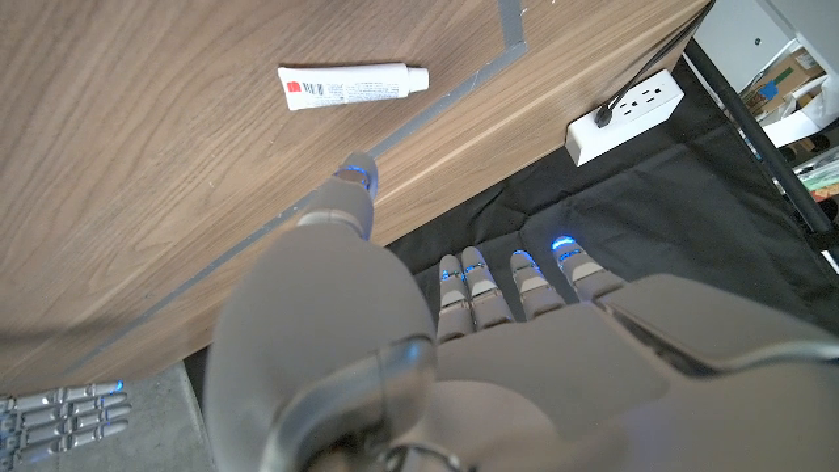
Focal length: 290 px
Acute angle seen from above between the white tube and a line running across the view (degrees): 4°
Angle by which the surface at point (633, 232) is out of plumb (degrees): 3°
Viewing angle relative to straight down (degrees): 71°
